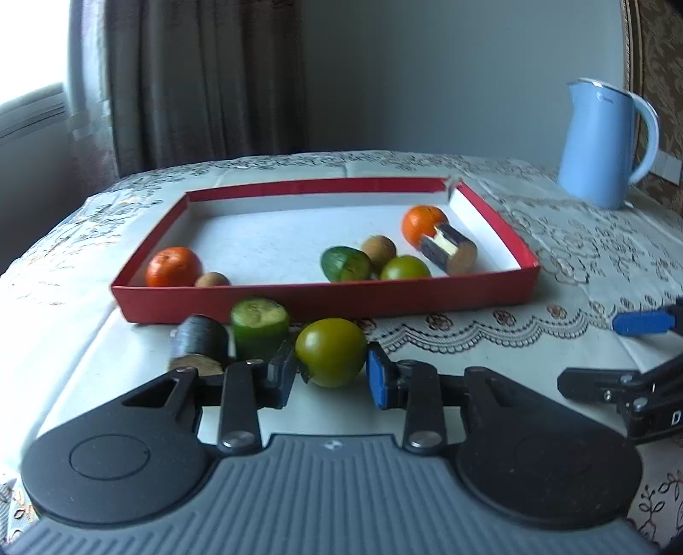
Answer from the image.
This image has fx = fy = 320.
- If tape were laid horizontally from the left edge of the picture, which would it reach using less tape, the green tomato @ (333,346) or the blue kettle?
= the green tomato
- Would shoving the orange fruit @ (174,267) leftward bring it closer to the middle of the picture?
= no
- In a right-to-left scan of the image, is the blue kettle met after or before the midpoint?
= before
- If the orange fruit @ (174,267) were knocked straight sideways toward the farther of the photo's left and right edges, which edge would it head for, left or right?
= right
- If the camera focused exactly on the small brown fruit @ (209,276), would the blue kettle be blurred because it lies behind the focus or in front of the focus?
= behind the focus
